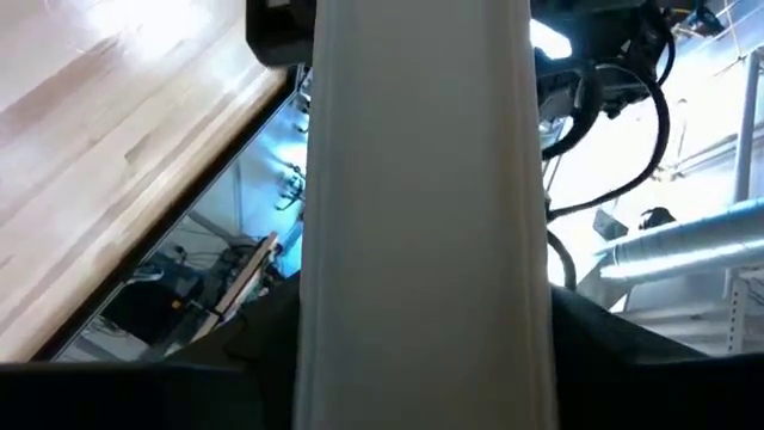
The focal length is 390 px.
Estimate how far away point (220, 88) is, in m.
0.489
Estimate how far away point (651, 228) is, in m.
2.494
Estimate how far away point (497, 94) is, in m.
0.086
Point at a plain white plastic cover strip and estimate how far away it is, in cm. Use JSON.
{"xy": [425, 346], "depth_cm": 7.4}
